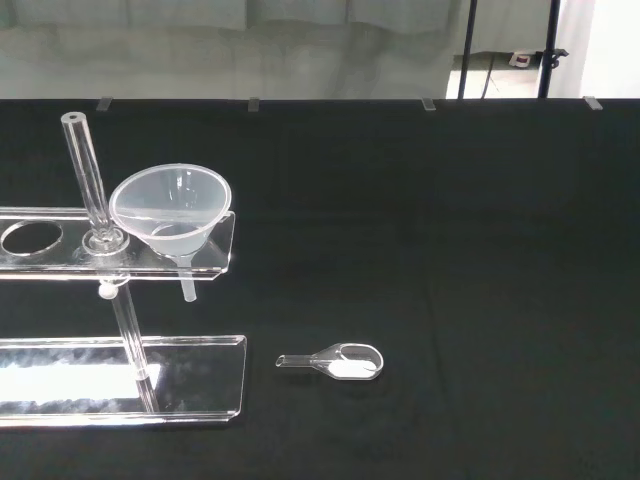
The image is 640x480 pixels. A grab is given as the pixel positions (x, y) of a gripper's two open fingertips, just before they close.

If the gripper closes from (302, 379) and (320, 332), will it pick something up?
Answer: No

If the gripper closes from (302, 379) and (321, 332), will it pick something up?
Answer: No

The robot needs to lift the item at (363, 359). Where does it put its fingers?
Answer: [[311, 346], [393, 376]]

